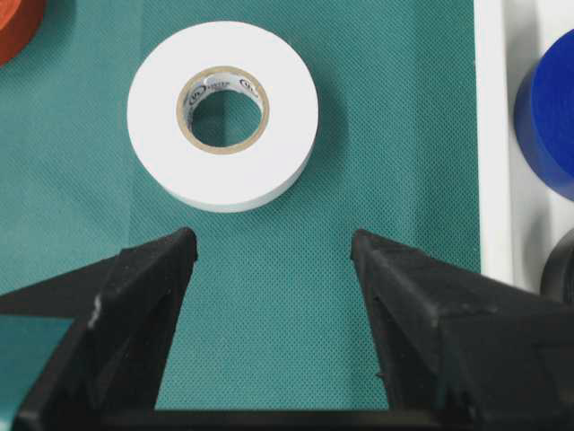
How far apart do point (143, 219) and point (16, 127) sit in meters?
0.069

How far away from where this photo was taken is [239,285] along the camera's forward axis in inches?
9.33

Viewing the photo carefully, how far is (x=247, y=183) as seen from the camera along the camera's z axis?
8.83 inches

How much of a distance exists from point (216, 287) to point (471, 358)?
164 millimetres

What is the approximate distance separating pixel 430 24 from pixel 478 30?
48mm

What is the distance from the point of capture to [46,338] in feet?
0.267

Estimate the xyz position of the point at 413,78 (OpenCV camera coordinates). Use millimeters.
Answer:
(56, -63, 252)

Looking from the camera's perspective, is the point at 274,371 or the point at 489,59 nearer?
the point at 489,59

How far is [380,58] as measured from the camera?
0.254 m

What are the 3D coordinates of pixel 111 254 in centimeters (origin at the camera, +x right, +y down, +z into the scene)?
(-7.0, 1.2, 23.9)

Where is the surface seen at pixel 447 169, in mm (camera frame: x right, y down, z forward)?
(70, -23, 245)

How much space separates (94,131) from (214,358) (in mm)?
108

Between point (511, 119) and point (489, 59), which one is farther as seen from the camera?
point (511, 119)

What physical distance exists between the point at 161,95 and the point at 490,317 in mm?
175

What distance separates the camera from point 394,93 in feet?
0.823

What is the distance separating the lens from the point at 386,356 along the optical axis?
12.7cm

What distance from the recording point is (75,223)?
24.1 centimetres

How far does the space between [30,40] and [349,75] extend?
14.0 cm

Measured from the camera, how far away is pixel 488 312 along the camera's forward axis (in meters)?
0.091

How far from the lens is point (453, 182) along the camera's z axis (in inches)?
9.61

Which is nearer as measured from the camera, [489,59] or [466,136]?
[489,59]
